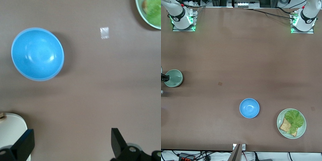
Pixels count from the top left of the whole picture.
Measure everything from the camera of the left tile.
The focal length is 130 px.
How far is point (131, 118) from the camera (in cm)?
48.1
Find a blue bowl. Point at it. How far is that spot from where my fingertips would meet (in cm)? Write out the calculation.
Where the fingertips would meet: pixel (73, 131), depth ≈ 16.4 cm
Blue bowl: pixel (37, 54), depth ≈ 37.9 cm
Forward = object depth − fingertip depth = 37.9 − 16.4 = 21.5 cm
Right of the fingertips ≈ -11.8 cm
Down from the fingertips ≈ -14.3 cm
Straight-line distance = √(forward² + right² + down²) = √(21.5² + (-11.8)² + (-14.3)²) = 28.4 cm
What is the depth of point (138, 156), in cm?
9.6
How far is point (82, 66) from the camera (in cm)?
41.1
